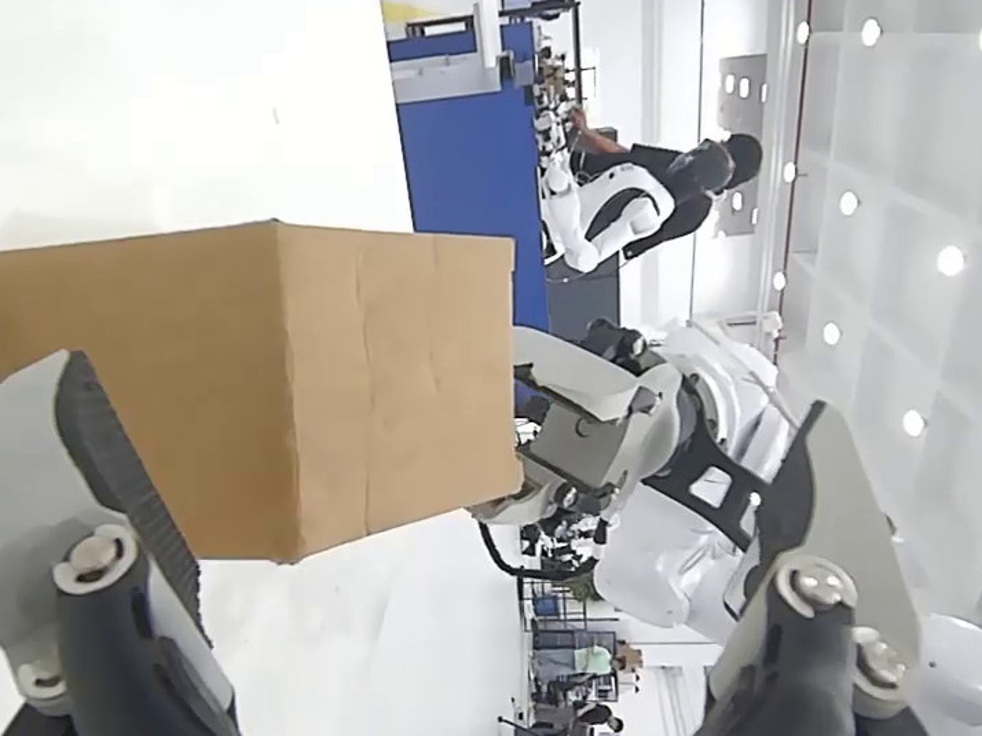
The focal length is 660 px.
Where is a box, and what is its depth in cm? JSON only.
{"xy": [308, 390], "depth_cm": 16.5}
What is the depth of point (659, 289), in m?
7.369
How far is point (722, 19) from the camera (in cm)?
698.9
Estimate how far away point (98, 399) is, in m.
0.097
